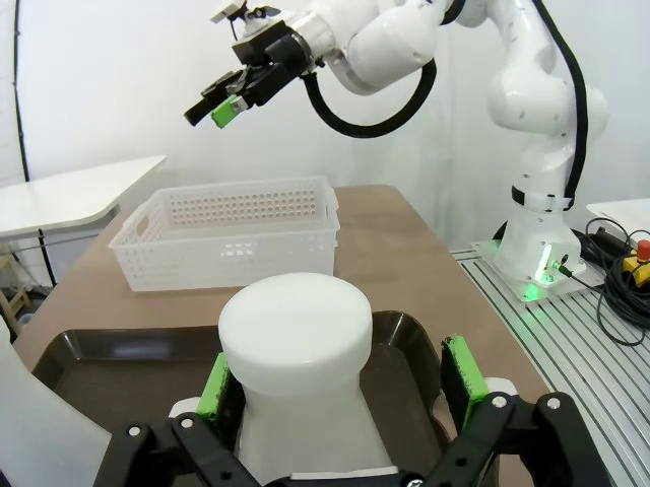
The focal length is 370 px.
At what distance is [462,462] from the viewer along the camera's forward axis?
7.5 centimetres

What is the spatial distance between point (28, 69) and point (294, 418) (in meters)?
1.687

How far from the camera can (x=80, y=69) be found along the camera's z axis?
3.464 ft

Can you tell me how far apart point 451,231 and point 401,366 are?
135.5cm

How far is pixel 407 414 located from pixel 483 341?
121 mm

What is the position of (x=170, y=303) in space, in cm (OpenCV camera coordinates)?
(-18.2, 6.6, 40.8)

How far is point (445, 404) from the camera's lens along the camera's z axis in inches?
10.50

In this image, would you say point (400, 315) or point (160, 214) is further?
point (160, 214)

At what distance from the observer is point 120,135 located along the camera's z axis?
47.31 inches

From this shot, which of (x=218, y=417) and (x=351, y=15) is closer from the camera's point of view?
(x=218, y=417)

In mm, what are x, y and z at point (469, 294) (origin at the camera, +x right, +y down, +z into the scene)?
(169, 54, 404)

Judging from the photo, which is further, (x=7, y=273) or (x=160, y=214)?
(x=7, y=273)

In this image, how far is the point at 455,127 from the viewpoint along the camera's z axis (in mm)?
1373

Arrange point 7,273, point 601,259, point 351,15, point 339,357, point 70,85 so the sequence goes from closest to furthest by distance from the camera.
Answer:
point 339,357 < point 351,15 < point 601,259 < point 70,85 < point 7,273

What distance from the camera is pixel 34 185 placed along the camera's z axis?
1030 millimetres

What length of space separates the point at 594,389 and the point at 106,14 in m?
1.682

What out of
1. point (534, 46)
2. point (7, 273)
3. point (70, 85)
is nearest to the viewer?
point (534, 46)

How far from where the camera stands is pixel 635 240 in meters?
0.679

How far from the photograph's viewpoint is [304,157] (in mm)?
1343

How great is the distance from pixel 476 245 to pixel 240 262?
0.575 meters

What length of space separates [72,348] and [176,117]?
3.595 ft

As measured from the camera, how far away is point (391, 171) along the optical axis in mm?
1419

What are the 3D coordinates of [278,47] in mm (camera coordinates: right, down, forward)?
(-57, -253, 415)
